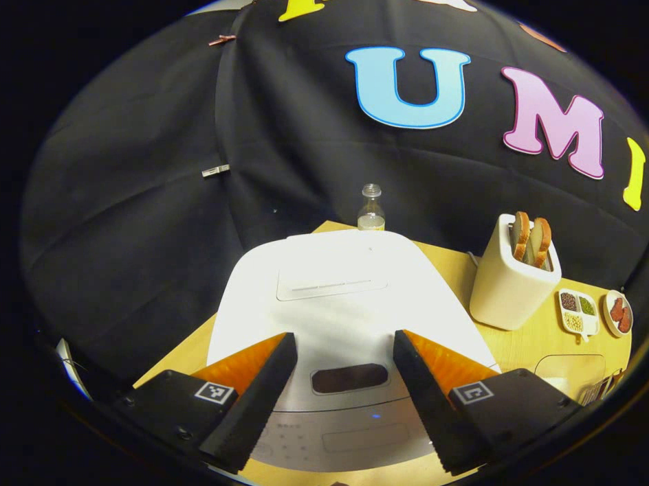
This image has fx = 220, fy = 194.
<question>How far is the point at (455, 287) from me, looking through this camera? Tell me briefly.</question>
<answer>Roughly 40.4 cm.</answer>
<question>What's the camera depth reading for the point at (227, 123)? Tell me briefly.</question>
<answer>The point at (227, 123) sits about 61.6 cm away.</answer>
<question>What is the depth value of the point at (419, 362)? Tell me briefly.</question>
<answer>About 9.8 cm from the camera.</answer>
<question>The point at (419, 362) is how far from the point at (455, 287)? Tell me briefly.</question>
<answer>That's roughly 38.3 cm.</answer>
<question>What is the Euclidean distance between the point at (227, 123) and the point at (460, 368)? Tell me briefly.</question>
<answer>roughly 87.8 cm</answer>
